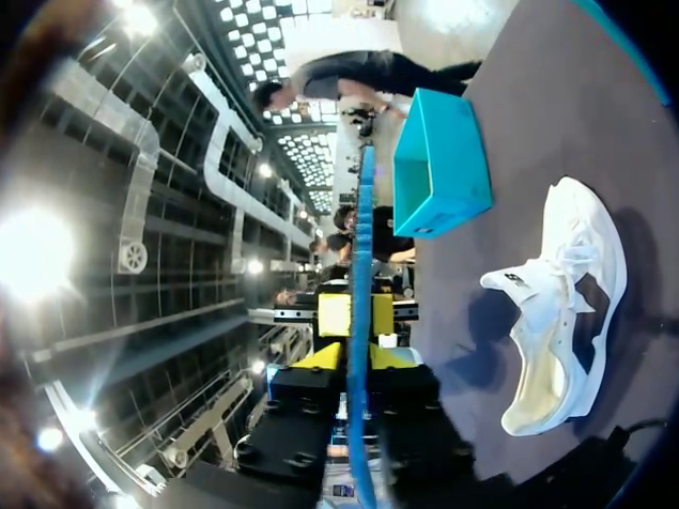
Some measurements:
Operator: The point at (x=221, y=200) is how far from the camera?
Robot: ~551.3 centimetres
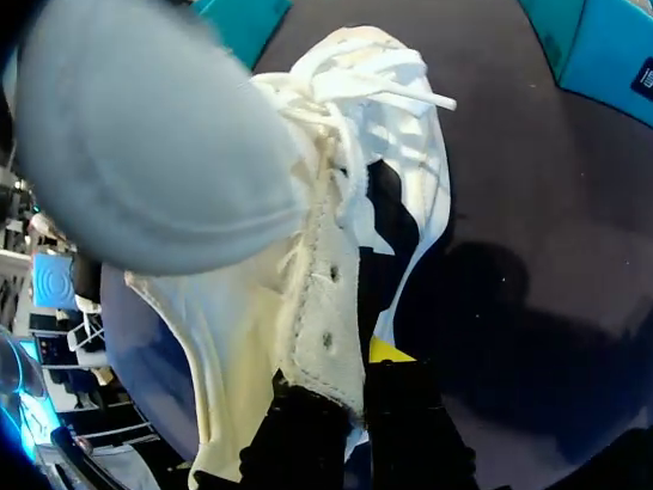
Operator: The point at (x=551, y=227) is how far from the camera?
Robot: ~13.5 centimetres
